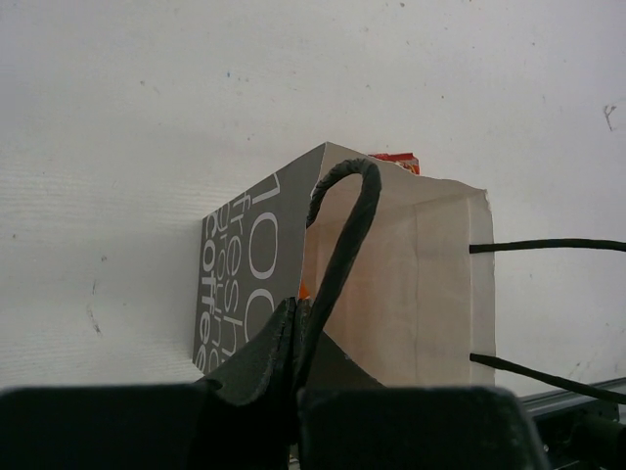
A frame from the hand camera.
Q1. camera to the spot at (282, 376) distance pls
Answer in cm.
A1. ~8.0 cm

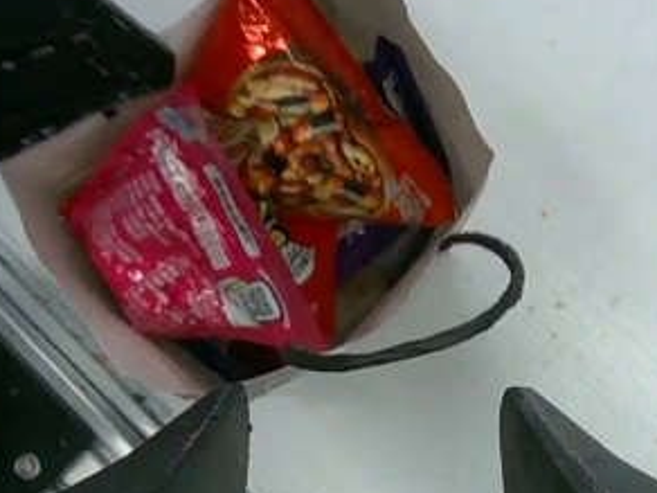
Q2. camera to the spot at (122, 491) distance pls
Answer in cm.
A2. ~9.6 cm

